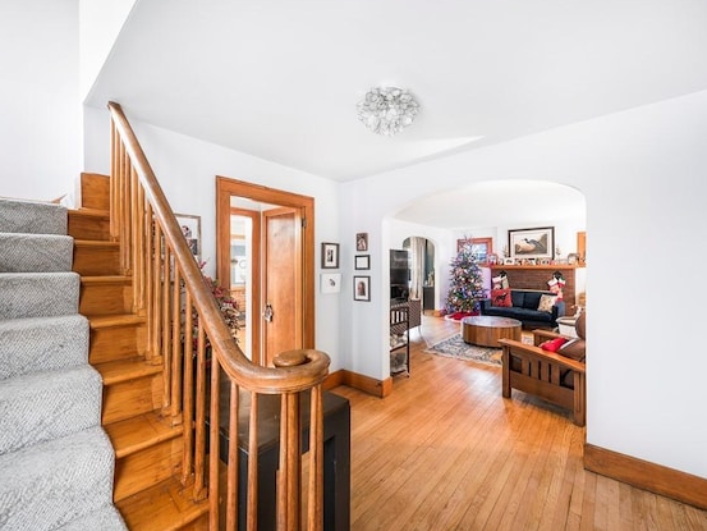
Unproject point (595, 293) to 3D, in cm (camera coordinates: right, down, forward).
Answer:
(170, 20, 201)

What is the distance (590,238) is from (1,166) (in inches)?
168

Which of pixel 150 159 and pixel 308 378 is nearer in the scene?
pixel 308 378

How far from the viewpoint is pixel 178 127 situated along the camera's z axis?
2.36 meters

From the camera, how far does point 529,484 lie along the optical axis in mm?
1895

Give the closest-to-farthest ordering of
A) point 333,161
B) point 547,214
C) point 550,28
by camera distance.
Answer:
point 550,28 → point 333,161 → point 547,214

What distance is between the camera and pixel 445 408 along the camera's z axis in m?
2.94

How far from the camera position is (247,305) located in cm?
405

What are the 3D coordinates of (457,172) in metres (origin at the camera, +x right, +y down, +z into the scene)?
(0.96, -0.85, 2.70)

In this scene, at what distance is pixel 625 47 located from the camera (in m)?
1.32

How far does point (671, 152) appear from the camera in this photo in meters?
1.70

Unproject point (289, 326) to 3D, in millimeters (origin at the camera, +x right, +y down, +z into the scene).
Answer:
(-672, 668, 3368)

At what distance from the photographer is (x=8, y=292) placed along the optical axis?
142 centimetres

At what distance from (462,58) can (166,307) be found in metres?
1.77

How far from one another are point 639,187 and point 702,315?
32.9 inches

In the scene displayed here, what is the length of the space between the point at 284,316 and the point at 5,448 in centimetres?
240

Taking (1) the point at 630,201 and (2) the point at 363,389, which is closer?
(1) the point at 630,201

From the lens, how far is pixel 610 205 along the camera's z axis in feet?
6.31

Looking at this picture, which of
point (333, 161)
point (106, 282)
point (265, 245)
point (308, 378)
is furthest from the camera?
point (265, 245)

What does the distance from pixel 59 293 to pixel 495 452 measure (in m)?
2.84

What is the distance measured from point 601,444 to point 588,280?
1.11m

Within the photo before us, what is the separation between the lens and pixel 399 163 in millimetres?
2972

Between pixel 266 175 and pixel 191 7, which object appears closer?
pixel 191 7
